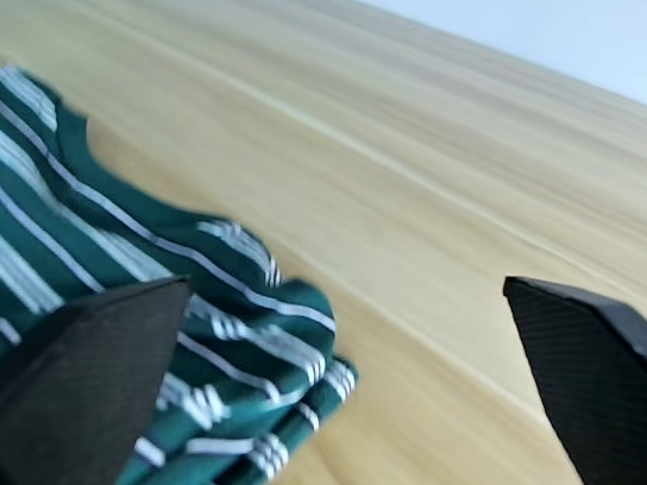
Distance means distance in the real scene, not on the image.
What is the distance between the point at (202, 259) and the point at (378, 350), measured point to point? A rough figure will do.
About 4 inches
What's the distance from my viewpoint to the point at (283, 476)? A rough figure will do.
About 5 inches
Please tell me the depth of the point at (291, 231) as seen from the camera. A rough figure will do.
About 9 inches
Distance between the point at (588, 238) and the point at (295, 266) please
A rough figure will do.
About 9 inches
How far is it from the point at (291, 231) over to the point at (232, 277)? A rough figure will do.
About 2 inches
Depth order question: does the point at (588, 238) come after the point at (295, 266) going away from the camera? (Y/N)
Y
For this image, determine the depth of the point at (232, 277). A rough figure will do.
About 7 inches
